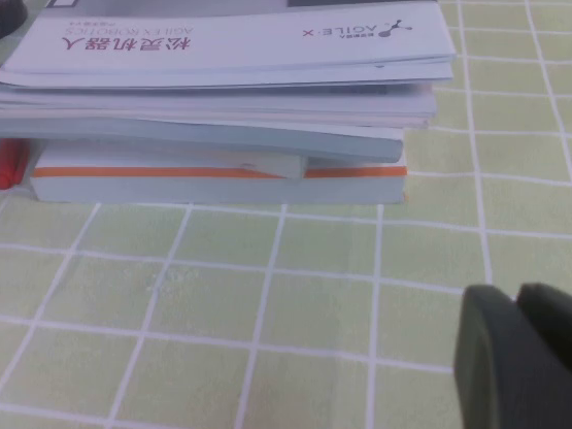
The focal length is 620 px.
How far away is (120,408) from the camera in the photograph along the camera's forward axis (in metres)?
0.234

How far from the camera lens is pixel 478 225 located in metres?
0.301

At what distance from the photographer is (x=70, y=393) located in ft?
0.786

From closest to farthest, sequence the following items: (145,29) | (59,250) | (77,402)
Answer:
1. (77,402)
2. (59,250)
3. (145,29)

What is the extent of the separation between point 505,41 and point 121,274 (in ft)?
0.991

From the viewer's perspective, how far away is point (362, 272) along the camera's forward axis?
280 mm

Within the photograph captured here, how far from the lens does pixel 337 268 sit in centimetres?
28.2

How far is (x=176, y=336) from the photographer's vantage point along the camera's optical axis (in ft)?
0.843

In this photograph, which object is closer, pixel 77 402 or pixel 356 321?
pixel 77 402

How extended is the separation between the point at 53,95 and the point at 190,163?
7.1 centimetres

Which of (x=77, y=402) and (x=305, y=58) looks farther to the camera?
(x=305, y=58)

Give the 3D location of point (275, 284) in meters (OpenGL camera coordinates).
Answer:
(-0.005, -0.031, -0.276)

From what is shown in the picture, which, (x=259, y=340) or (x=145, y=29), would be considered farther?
(x=145, y=29)

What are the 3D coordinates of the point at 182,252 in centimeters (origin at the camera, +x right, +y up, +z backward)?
(-4.8, -1.8, -29.1)

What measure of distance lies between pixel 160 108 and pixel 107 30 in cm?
6.6

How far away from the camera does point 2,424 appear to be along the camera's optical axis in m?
0.231

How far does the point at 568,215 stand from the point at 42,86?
0.256 metres

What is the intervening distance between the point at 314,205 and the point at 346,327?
0.075 meters

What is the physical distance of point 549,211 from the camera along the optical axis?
0.308 m

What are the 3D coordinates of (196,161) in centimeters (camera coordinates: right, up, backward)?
(-4.4, 2.6, -30.8)

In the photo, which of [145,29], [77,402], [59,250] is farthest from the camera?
[145,29]

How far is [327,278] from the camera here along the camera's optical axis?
278 millimetres

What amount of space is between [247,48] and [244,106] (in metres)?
0.036
